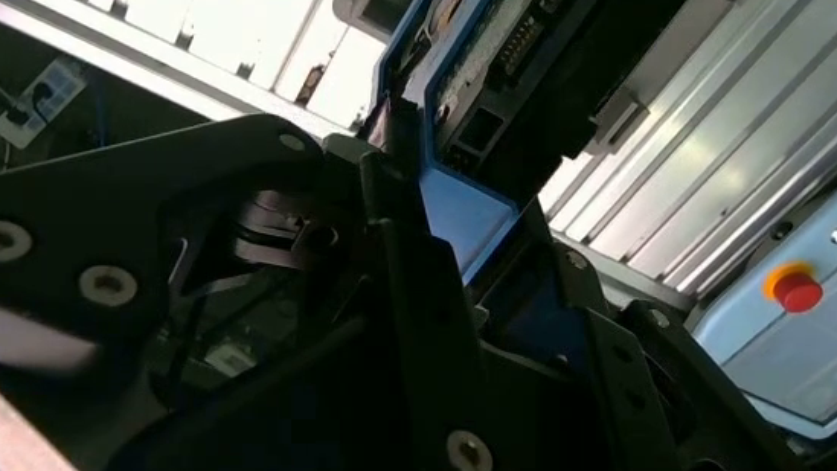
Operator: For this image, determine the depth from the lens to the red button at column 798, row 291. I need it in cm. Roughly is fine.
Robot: The depth is 42 cm.
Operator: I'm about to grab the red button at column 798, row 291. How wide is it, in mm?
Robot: Somewhere near 28 mm.
